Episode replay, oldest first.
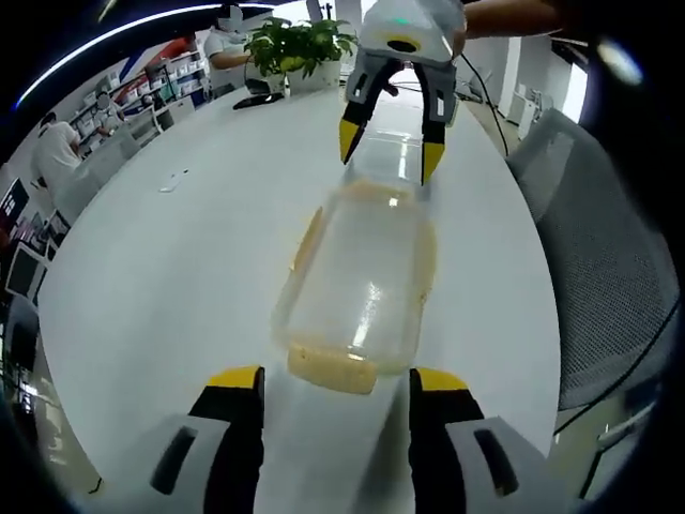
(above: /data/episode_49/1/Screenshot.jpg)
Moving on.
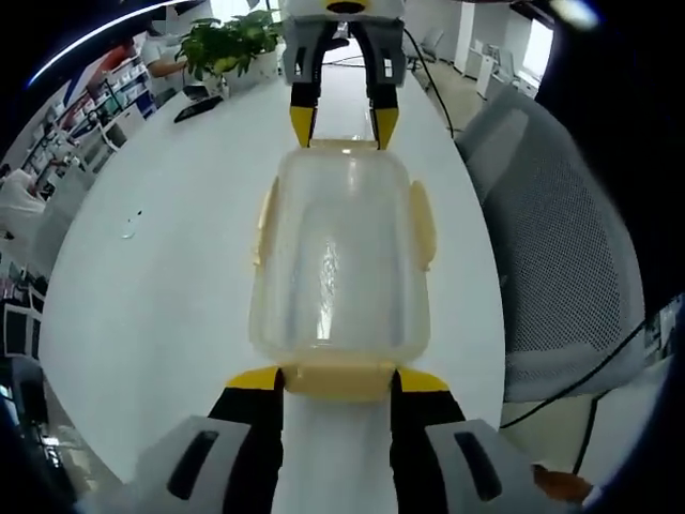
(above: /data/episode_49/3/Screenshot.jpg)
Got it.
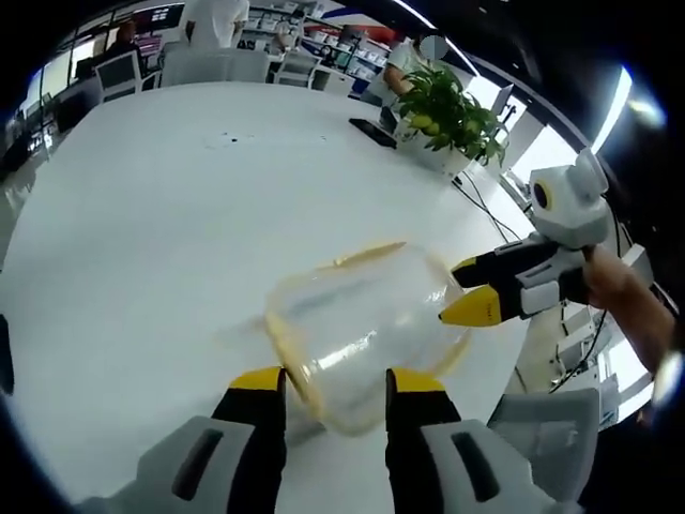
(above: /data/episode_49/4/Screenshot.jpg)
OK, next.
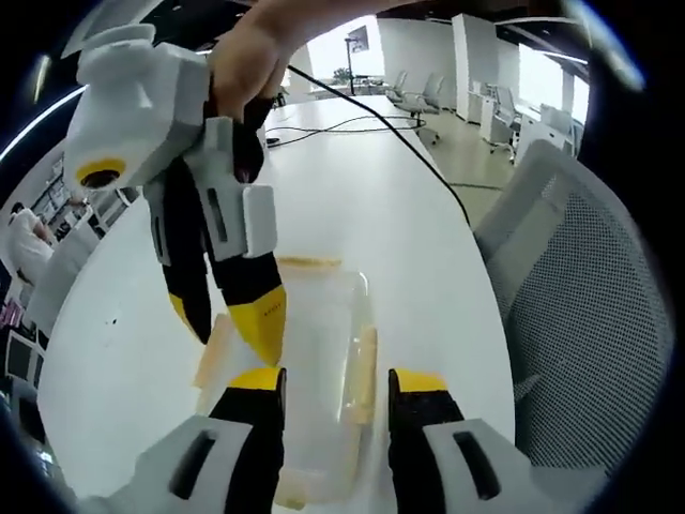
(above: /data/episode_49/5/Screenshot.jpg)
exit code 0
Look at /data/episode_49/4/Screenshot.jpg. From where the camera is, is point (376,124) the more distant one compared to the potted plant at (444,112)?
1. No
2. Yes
2
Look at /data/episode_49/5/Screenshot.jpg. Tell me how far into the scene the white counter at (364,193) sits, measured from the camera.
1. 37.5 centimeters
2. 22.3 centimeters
1
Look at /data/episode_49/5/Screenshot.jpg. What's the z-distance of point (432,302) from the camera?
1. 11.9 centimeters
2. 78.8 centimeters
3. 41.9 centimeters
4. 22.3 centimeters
4
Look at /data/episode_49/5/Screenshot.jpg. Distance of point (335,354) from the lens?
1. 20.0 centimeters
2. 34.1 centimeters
1
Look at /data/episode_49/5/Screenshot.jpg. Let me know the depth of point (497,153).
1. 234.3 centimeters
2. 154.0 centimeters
1
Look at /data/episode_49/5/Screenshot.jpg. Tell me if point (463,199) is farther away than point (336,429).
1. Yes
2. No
1
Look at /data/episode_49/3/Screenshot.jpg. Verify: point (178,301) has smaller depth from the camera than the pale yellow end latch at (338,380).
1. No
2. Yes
1
